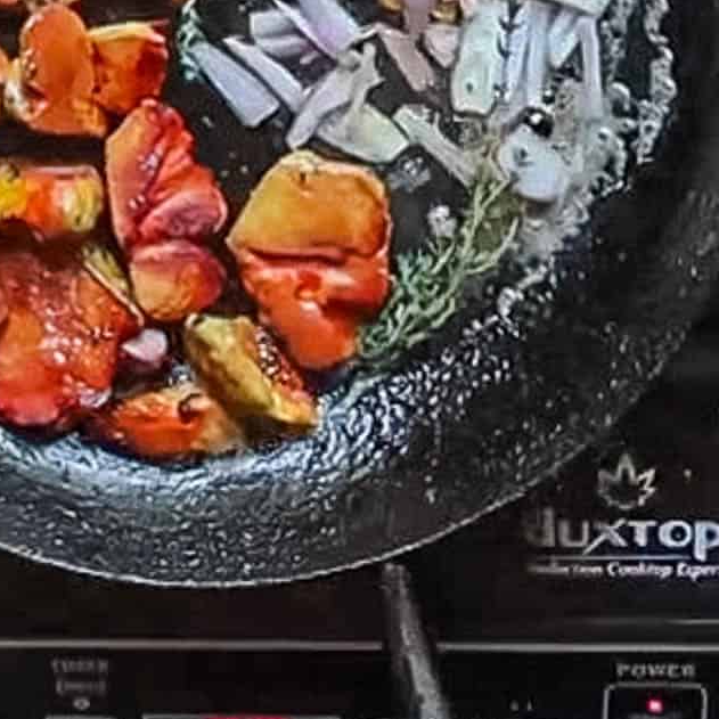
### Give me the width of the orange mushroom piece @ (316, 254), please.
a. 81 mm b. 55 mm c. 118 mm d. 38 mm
d

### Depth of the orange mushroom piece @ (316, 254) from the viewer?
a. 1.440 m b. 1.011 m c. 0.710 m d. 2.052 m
b

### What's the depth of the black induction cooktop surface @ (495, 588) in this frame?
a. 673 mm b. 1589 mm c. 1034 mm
c

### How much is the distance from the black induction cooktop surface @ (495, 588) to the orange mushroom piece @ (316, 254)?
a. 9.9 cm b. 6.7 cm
a

